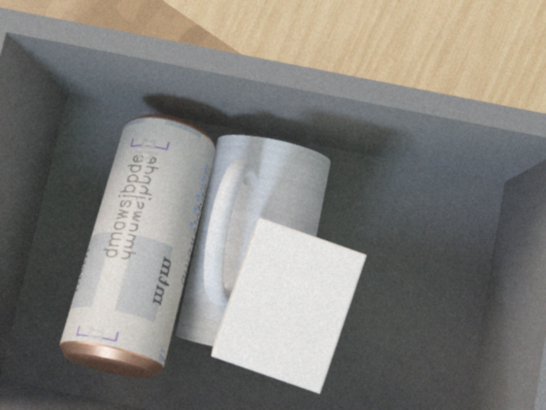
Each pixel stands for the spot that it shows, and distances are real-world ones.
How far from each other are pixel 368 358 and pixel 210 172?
148mm

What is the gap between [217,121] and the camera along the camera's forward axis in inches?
19.34

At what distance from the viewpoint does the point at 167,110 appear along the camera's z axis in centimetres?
48.8

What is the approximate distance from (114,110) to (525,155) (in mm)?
247

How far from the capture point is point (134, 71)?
413 millimetres

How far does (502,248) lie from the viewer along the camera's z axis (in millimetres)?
473

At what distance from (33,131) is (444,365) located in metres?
0.28

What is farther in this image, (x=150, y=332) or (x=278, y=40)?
(x=278, y=40)

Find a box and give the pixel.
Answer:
(288, 305)

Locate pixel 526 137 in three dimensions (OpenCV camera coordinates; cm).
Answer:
(12.3, -3.2, 38.9)

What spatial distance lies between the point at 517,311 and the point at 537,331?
39 mm

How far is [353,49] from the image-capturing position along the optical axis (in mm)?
512

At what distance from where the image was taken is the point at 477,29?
1.685ft

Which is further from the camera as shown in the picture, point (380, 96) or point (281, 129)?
point (281, 129)

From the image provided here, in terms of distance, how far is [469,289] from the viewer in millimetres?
488

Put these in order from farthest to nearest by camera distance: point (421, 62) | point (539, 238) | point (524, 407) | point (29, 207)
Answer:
point (421, 62) → point (29, 207) → point (539, 238) → point (524, 407)

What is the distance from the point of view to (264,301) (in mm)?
354

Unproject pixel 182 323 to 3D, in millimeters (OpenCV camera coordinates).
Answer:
(-49, 64, 438)
